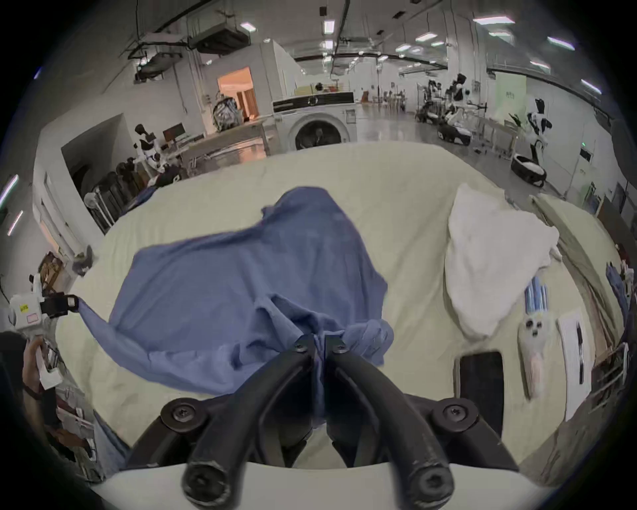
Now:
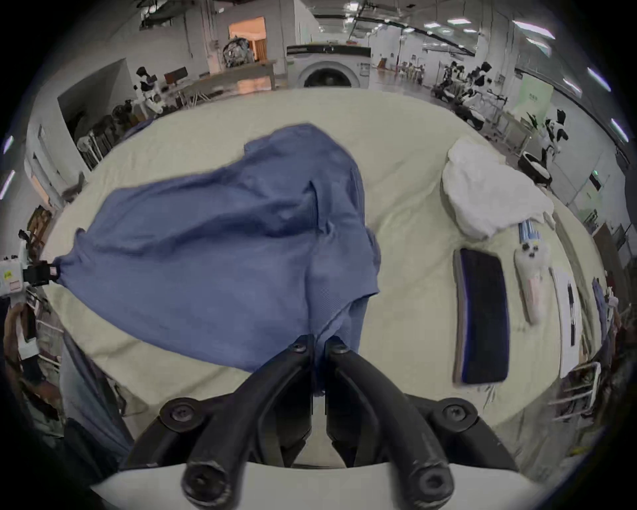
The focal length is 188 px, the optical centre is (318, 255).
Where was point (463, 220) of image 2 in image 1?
[467, 324]
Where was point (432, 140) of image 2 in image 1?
[434, 207]
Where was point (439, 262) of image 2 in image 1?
[439, 376]
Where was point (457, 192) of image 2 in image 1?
[462, 290]
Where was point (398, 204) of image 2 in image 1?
[402, 321]
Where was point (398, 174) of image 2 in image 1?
[402, 278]
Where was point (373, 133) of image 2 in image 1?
[373, 218]
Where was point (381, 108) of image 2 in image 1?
[377, 171]
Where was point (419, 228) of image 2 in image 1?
[422, 344]
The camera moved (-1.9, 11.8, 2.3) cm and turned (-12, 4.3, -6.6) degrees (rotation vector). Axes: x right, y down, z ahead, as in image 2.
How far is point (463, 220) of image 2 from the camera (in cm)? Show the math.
Match in image 1: (467, 324)
Lens distortion: too large to triangulate
Depth ≈ 20.3 cm
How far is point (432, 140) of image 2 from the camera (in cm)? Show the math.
Match in image 1: (434, 207)
Lens distortion: too large to triangulate
Depth ≈ 34.8 cm
